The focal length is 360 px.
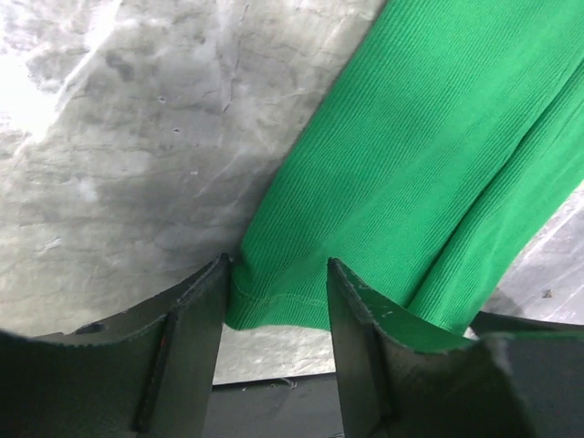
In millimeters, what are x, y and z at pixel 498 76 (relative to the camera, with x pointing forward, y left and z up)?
(150, -88, 62)

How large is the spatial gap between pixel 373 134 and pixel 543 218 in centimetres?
15.5

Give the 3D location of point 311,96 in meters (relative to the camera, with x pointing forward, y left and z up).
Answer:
(0.129, -0.008, 0.045)

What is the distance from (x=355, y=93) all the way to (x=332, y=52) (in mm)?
17

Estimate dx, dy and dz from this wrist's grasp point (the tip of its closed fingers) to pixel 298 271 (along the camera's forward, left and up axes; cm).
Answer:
(0.9, -0.9, -0.4)

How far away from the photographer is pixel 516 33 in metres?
0.14

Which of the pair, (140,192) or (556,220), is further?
(556,220)

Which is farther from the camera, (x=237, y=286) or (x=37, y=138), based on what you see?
(x=237, y=286)

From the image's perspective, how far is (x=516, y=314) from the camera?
0.30 metres

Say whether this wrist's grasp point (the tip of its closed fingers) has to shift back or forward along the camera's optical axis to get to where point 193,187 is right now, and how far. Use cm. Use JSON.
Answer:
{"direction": "back", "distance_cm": 2.0}

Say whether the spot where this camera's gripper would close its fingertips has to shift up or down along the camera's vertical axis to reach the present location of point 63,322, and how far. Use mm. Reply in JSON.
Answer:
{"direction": "down", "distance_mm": 21}

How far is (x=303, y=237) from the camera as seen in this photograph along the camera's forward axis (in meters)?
0.15

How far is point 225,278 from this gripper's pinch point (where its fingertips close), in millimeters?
22

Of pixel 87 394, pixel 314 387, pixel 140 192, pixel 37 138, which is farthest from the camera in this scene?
pixel 314 387

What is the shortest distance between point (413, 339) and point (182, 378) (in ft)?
0.19

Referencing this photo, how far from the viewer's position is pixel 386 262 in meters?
0.18

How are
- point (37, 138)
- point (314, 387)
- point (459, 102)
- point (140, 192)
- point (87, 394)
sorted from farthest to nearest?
point (314, 387) → point (459, 102) → point (140, 192) → point (37, 138) → point (87, 394)

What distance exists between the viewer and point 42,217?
0.372ft

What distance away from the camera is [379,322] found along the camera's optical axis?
3.18 inches

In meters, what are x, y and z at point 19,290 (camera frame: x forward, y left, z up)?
(0.122, 0.094, -0.024)

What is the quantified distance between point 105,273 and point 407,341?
112mm

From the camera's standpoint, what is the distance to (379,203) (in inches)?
6.25

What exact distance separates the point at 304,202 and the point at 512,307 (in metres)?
0.24

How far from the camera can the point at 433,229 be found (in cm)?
18.4

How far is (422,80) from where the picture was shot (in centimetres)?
13.6

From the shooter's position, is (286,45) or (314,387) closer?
(286,45)

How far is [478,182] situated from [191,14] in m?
0.15
